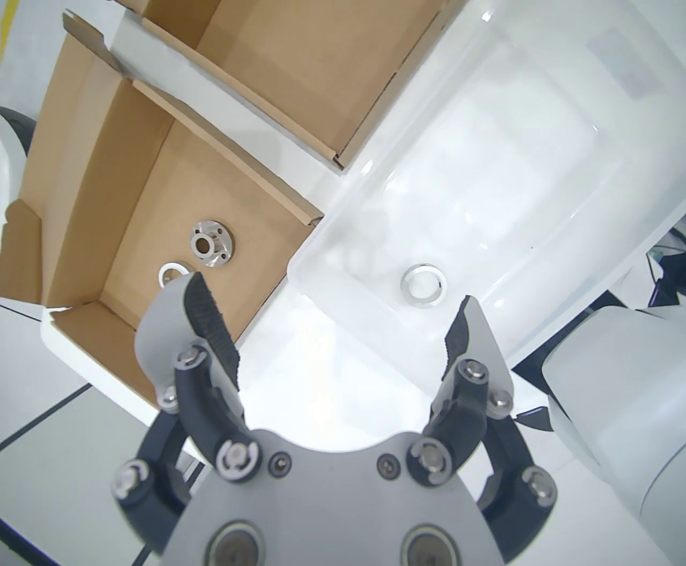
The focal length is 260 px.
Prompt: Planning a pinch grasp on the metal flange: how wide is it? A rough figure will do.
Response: 5 centimeters

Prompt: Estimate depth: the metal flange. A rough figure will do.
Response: 30 centimeters

